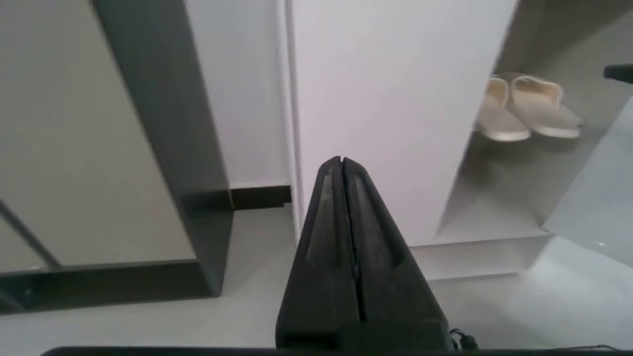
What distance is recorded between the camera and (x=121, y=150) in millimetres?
395

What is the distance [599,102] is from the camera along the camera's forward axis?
462 millimetres

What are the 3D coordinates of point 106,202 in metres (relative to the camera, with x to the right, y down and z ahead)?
(-0.290, 0.028, 0.445)

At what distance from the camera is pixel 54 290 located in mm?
607

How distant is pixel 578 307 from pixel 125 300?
2.851 ft

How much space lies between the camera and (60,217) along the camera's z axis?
45.4 cm

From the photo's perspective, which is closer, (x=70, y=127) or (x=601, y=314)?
(x=70, y=127)

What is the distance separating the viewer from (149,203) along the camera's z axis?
1.489 ft

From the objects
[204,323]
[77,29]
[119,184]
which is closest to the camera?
[77,29]

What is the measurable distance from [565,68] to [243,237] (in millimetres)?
691

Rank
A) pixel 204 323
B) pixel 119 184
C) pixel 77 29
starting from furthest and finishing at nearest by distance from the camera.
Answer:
pixel 204 323, pixel 119 184, pixel 77 29

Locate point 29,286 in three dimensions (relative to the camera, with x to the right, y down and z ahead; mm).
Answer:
(-529, 192, 591)

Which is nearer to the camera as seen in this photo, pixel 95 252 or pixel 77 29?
pixel 77 29

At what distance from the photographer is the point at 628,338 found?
0.576 meters

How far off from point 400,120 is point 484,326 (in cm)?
44.3

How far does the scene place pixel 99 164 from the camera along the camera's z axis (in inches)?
15.93

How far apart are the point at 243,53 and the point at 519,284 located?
70.2 centimetres

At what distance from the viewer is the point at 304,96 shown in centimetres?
37.3

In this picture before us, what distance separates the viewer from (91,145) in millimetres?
386

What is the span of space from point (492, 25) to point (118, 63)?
39.2 cm

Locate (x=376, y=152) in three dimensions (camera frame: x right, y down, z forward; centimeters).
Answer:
(8.2, -4.0, 43.4)

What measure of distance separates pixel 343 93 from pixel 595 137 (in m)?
0.392

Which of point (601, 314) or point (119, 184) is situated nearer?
point (119, 184)
